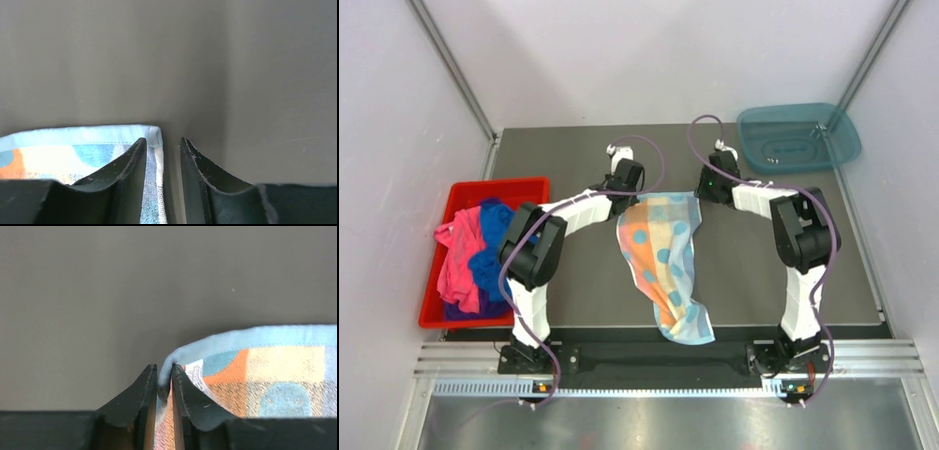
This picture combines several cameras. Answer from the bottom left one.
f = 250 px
State the lateral offset of the towel near <272, 377> with respect to the gripper tips. Tell me briefly. From here, 7.1 cm right.
